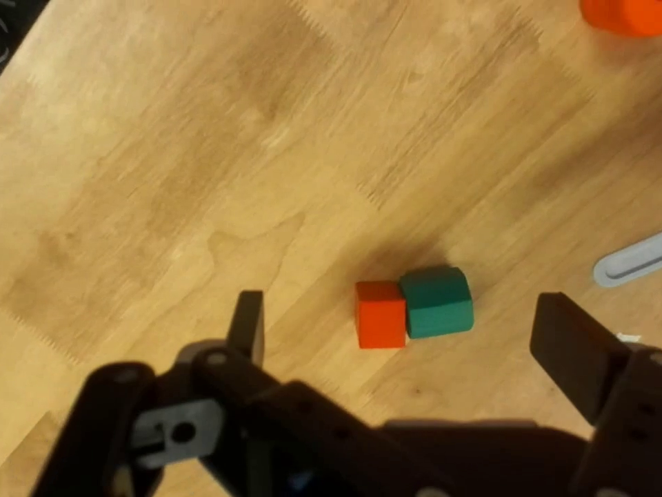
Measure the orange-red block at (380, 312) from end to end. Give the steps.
Real size ≈ 4.2 cm
Edge pixels: (380, 281), (380, 348)
Size in pixels = 348 − 281 = 67 px
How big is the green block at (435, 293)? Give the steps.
Real size ≈ 4.1 cm
Edge pixels: (431, 268), (442, 334)
Size in pixels = √((442 − 431)² + (334 − 268)²) = 67 px
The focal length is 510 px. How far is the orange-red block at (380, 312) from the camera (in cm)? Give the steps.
Depth = focal length × real size / size in pixels = 510 × 4.2 / 67 = 32.0 cm
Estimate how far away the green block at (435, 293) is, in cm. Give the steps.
Depth = focal length × real size / size in pixels = 510 × 4.1 / 67 = 31.2 cm
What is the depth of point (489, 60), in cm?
29.2
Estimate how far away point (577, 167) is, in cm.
30.9
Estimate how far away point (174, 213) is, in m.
0.32
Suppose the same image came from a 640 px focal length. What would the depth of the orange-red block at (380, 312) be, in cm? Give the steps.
Depth = focal length × real size / size in pixels = 640 × 4.2 / 67 = 40.1 cm
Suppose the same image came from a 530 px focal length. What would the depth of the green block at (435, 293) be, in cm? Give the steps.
Depth = focal length × real size / size in pixels = 530 × 4.1 / 67 = 32.4 cm
